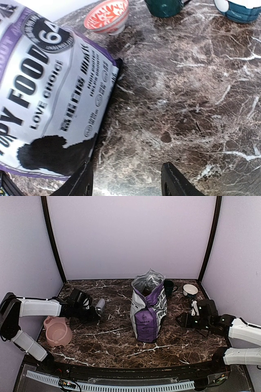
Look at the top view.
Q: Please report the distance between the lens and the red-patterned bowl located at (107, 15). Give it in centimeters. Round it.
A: Approx. 32 cm.
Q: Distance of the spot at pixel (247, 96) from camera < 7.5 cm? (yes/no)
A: No.
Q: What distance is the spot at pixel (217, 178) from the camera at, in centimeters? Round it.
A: Approx. 14 cm.
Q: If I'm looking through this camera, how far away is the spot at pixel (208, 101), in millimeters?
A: Approx. 185 mm.
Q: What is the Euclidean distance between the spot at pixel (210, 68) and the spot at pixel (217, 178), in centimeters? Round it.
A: Approx. 17 cm.
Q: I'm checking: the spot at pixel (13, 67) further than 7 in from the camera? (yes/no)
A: No.
